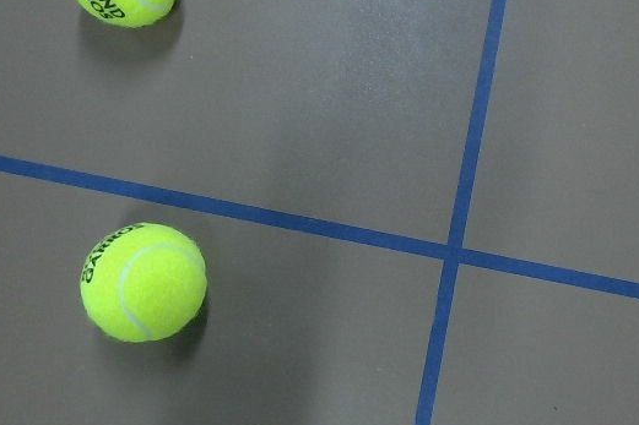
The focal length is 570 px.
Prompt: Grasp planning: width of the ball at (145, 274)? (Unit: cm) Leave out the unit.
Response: 7

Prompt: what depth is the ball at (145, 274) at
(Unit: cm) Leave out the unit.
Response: 30

